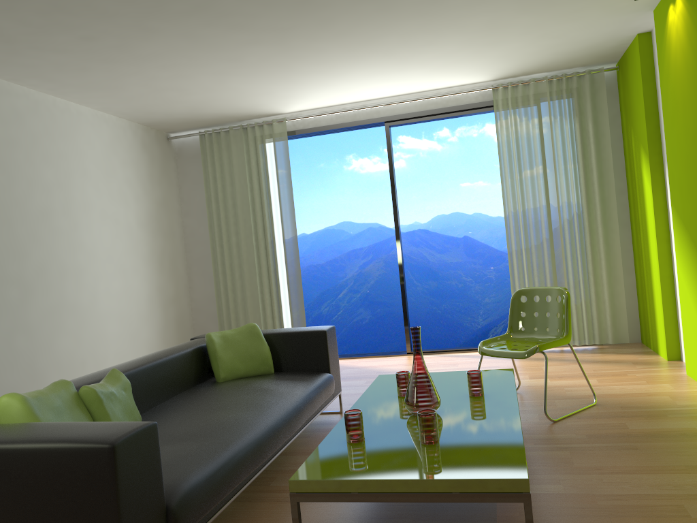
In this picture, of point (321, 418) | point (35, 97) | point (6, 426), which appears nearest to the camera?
point (6, 426)

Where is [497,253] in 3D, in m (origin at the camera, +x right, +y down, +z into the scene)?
(2.96, -0.16, 12.01)

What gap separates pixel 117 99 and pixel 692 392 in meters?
4.96

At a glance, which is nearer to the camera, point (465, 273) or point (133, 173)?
point (133, 173)

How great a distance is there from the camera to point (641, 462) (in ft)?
9.32

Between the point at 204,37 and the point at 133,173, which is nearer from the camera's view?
the point at 204,37

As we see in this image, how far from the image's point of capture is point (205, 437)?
2.67 meters

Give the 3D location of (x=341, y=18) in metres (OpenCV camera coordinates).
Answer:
(-0.05, -1.58, 3.92)

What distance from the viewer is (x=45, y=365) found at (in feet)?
15.1

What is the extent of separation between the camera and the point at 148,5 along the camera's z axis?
346 centimetres

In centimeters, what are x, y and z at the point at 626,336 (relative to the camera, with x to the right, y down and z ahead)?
(259, 70, 562)

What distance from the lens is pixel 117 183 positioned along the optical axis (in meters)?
5.70

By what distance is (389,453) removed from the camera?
7.47 ft

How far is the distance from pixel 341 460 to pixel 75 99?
13.9ft

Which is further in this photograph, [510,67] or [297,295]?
[297,295]

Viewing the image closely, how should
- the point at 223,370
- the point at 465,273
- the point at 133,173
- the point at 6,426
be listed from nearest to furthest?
the point at 6,426 < the point at 223,370 < the point at 133,173 < the point at 465,273

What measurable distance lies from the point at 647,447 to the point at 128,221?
4759 mm

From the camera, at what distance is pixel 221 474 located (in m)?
2.36

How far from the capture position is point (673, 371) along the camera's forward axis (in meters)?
4.50

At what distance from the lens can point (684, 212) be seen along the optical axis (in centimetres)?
408

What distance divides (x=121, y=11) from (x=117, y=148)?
8.02ft

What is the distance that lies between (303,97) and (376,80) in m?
0.75

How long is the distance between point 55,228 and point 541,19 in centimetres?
404
